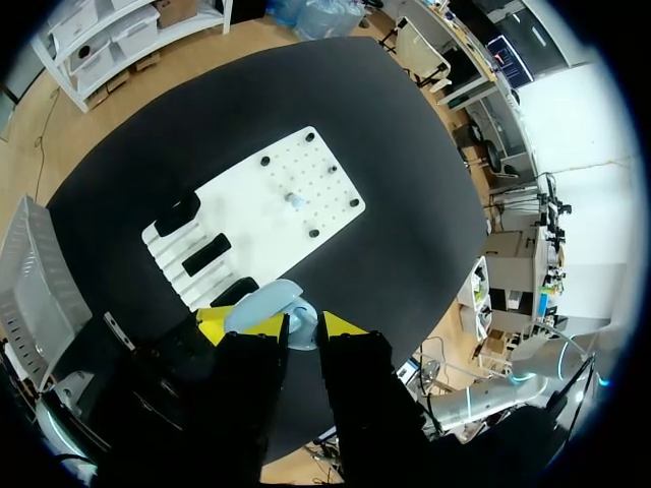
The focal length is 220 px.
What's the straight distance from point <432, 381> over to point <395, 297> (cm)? Roughly 175.0cm.
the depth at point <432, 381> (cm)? 133.1cm, roughly.
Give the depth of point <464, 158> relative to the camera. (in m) Close to 1.580m.
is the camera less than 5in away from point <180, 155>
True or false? false
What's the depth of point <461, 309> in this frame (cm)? Maybe 141.2cm.
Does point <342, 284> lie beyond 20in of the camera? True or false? false
